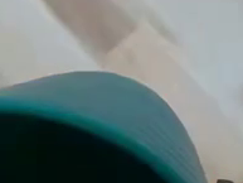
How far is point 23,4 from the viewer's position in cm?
24.9

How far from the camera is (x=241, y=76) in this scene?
216 millimetres

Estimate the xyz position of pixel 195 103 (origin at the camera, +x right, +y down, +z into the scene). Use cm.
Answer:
(4.1, 0.7, 21.9)

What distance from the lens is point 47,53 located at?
0.242 metres

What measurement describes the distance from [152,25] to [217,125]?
0.215 feet

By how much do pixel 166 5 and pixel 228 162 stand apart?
9.2cm

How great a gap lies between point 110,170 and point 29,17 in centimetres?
13.5

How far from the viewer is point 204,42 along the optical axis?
0.732ft

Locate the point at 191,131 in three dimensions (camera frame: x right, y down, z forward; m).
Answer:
(0.038, 0.022, 0.217)

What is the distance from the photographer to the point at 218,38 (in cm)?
22.2

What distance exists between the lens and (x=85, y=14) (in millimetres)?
240

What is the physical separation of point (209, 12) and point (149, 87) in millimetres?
53

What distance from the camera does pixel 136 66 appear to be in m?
0.229

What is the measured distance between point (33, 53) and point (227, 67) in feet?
0.362

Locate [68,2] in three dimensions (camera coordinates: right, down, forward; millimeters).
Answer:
(-29, -50, 244)

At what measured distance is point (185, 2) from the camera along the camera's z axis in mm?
229

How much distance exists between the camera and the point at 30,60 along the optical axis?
24.3 centimetres

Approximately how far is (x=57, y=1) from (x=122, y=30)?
0.140ft
